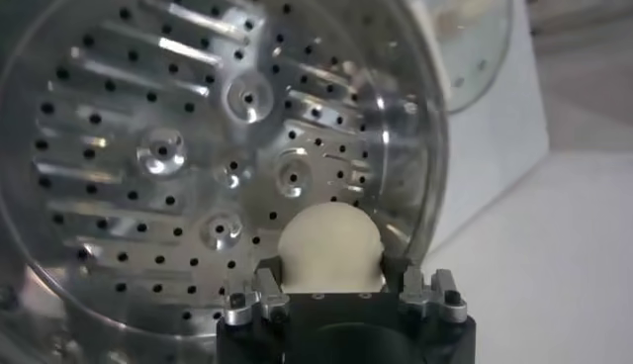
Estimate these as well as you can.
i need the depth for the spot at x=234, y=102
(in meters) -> About 0.245 meters
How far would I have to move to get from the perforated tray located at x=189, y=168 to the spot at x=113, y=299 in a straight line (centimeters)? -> About 10.7 centimeters
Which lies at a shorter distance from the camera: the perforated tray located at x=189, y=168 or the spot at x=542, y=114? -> The perforated tray located at x=189, y=168
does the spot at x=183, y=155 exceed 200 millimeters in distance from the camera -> Yes
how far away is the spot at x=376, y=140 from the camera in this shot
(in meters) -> About 0.289 meters
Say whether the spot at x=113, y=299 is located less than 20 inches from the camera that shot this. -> Yes
